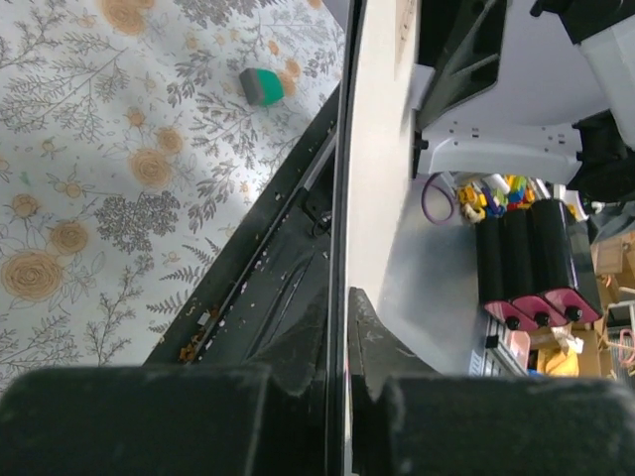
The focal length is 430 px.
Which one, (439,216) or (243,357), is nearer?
(243,357)

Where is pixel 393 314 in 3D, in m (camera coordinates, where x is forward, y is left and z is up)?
(0.650, -0.118, -0.118)

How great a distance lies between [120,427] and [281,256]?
0.49 m

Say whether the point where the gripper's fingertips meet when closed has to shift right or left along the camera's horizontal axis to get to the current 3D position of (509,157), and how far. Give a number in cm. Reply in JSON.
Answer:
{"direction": "right", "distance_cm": 23.1}

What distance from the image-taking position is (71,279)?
366 mm

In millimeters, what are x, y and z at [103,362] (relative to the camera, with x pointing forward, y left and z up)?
(365, 178, -104)

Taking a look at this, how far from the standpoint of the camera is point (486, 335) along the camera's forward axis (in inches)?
33.29

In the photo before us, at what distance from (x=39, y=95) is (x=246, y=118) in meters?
0.22

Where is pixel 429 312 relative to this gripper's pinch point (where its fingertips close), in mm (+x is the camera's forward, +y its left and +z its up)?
(571, -184, -108)

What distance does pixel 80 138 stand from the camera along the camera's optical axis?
40.2cm

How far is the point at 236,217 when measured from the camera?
0.50m

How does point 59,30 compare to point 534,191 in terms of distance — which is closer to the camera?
point 59,30

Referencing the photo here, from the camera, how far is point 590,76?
0.68 metres

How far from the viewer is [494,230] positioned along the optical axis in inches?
34.86

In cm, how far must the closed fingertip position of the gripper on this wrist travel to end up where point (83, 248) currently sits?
31.0

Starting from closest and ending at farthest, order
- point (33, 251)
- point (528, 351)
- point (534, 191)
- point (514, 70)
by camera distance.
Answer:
point (33, 251) → point (514, 70) → point (528, 351) → point (534, 191)

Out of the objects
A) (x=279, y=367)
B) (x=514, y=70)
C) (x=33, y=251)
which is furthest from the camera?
(x=514, y=70)

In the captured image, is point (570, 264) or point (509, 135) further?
point (570, 264)

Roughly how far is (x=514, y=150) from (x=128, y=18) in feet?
1.52

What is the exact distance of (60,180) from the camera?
38.0cm

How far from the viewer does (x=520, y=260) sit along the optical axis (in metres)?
0.81

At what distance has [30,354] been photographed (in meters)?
0.33

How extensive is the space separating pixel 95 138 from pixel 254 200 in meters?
0.18

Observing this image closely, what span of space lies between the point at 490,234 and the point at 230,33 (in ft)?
2.09

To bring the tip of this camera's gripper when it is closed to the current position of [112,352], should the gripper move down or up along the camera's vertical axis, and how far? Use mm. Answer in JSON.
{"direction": "down", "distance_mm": 77}

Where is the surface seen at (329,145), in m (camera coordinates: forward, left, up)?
(0.643, -0.020, 0.139)

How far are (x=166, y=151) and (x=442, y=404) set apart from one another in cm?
47.0
